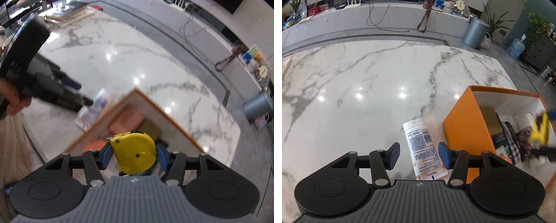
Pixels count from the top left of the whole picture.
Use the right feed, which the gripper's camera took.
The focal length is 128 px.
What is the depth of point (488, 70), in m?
0.443
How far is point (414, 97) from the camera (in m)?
0.292
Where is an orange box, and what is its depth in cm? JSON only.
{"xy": [463, 119], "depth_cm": 18.9}
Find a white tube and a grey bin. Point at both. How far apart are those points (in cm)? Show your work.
White tube: pixel (423, 147), depth ≈ 21.4 cm
Grey bin: pixel (475, 33), depth ≈ 127.6 cm
Difference in the image plane ≈ 128.7 cm
Depth difference = 127.6 − 21.4 = 106.2 cm
Distance = √(difference in the image plane² + depth difference²) = √(128.7² + 106.2²) = 166.9 cm
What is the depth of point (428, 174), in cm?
20.5
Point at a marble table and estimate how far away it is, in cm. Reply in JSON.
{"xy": [367, 77], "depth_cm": 29.6}
